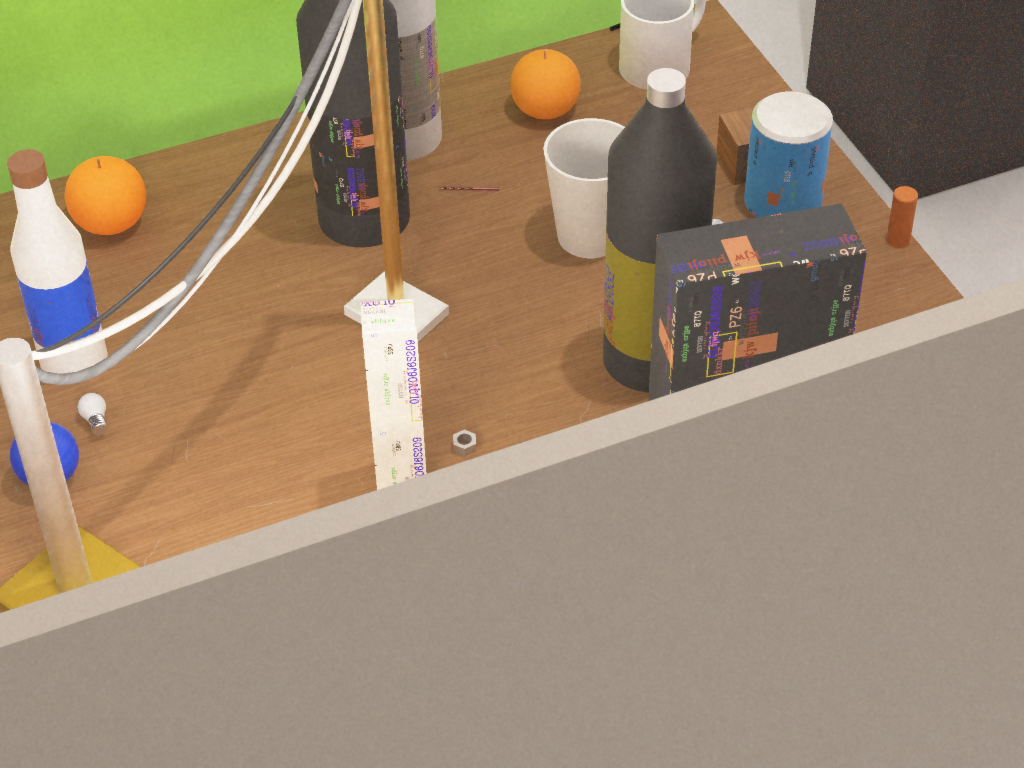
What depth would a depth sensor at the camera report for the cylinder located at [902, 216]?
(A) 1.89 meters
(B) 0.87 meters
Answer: (A)
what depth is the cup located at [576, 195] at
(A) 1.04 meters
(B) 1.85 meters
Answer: (B)
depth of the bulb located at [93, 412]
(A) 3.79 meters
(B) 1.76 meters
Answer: (B)
